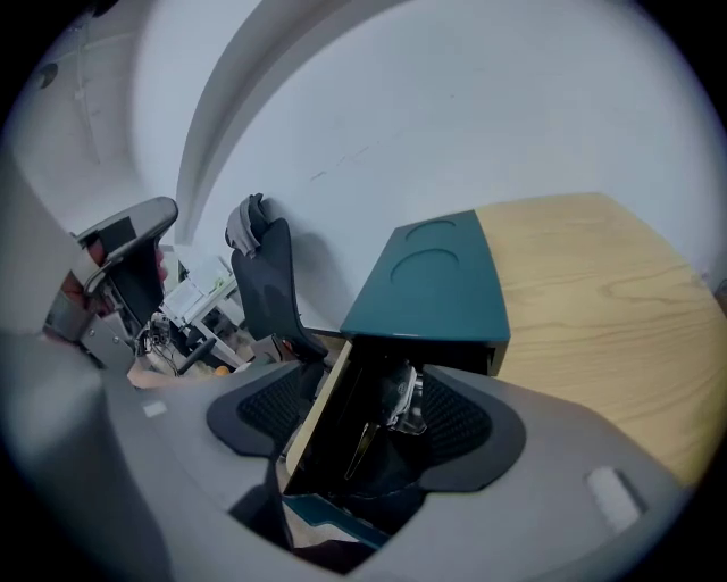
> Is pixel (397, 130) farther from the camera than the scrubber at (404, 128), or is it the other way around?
Not in the image
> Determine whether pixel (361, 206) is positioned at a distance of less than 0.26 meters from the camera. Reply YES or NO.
NO
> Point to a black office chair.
(267, 284)
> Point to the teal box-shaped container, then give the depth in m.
(436, 279), 0.18 meters
